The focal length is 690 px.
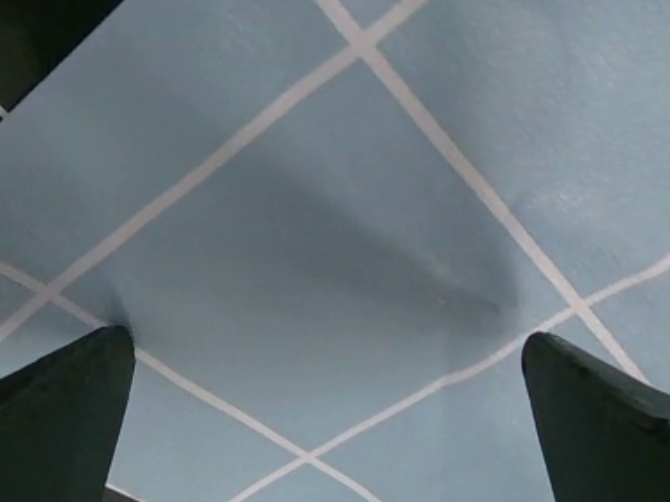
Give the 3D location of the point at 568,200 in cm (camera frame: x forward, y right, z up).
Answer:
(13.8, 4.7, 1.0)

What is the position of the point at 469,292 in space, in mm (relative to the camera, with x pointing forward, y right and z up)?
(152, 30, -9)

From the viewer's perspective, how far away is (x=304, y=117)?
12.1cm

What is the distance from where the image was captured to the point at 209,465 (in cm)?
18.4

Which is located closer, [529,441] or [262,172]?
[262,172]

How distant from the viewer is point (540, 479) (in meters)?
0.203

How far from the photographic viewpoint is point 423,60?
0.382 feet

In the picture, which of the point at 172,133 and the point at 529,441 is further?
the point at 529,441

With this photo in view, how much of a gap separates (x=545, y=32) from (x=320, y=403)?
0.333ft

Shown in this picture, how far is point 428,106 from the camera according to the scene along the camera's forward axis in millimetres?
122

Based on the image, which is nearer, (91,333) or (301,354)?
(91,333)

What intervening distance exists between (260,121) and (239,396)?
7.5 centimetres

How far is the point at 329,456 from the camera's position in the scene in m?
0.187

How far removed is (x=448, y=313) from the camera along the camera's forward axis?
0.155 metres

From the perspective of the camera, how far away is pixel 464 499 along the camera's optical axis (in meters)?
0.206

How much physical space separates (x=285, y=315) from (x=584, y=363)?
0.063 m

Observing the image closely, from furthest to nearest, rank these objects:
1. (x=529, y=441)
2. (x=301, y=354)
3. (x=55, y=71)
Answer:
(x=529, y=441)
(x=301, y=354)
(x=55, y=71)

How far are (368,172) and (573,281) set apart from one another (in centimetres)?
5.6

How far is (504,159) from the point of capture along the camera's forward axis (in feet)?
0.428

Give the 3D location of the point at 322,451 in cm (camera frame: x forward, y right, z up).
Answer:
(18.5, -0.3, -5.4)

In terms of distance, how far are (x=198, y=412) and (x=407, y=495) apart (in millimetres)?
71

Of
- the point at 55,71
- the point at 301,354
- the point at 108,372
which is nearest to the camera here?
the point at 55,71

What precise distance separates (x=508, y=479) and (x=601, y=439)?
99mm
